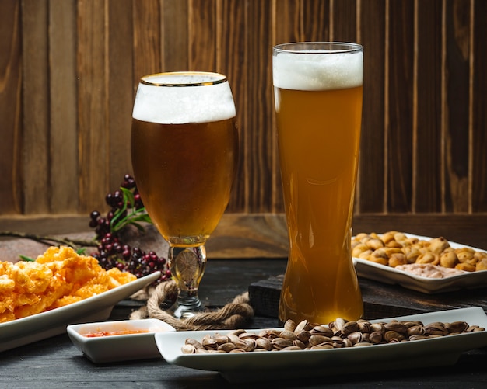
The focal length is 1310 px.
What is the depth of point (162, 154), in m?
1.022
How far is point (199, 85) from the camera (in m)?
1.024
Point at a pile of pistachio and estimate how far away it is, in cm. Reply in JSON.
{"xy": [324, 336], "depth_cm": 95.8}
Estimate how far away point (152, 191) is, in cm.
103.9
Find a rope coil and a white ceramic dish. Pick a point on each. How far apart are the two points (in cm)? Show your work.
Rope coil: at (200, 319), depth ≈ 104.9 cm
White ceramic dish: at (118, 341), depth ≈ 97.2 cm
Gap across the image ≈ 5.9 cm
Depth gap = 104.9 - 97.2 = 7.7 cm
Distance = √(gap across the image² + depth gap²) = √(5.9² + 7.7²) = 9.7 cm
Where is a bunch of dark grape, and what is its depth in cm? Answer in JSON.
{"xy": [112, 234], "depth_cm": 125.4}
